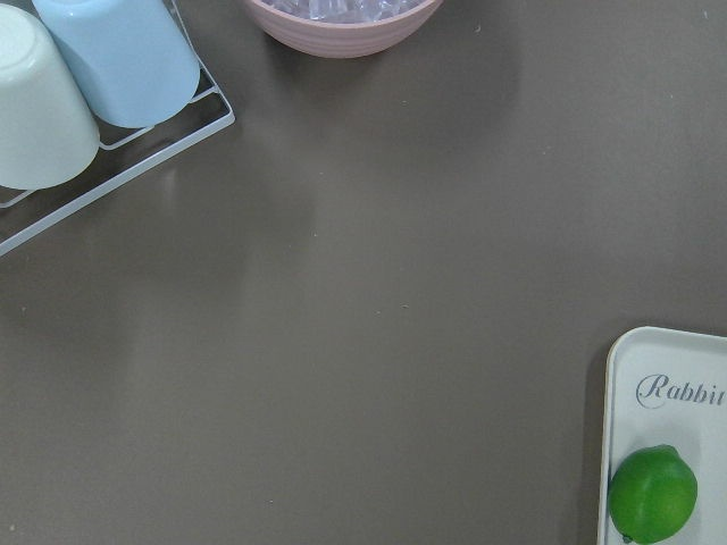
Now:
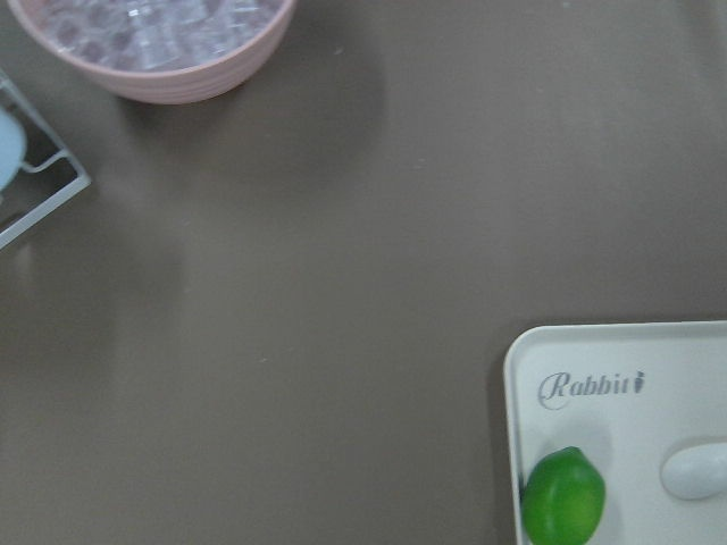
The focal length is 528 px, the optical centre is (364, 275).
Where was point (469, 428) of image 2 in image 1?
[566, 412]
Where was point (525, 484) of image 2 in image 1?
[614, 472]
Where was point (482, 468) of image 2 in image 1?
[573, 451]
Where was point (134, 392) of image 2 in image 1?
[255, 325]
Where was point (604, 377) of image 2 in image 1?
[702, 386]
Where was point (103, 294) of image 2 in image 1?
[236, 229]
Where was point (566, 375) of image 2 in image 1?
[665, 377]
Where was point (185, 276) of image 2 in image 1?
[314, 224]
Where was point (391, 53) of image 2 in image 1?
[533, 39]
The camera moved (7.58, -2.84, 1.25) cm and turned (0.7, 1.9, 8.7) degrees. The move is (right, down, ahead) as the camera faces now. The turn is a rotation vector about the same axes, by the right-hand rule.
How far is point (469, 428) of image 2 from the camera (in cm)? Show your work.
Match in image 1: (566, 412)
Lens distortion: small
With the camera's turn undone = (566, 412) rotated by (-0.7, -1.9, -8.7) degrees = (565, 387)
Shift in x = 565 - 469 = 96 px
Pixels from centre = 565 - 364 = 201 px
Depth = (focal length * move right - pixels from centre * move ahead) / shift = (528 * 7.58 - 201 * 1.25) / 96 = (4002.24 - 251.25) / 96 = 3750.99 / 96 = 39.1 cm
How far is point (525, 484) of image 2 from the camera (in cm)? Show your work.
Match in image 1: (614, 472)
Lens distortion: small
With the camera's turn undone = (614, 472) rotated by (-0.7, -1.9, -8.7) degrees = (621, 438)
Shift in x = 621 - 525 = 96 px
Pixels from centre = 621 - 364 = 257 px
Depth = (focal length * move right - pixels from centre * move ahead) / shift = (528 * 7.58 - 257 * 1.25) / 96 = (4002.24 - 321.25) / 96 = 3680.99 / 96 = 38.3 cm
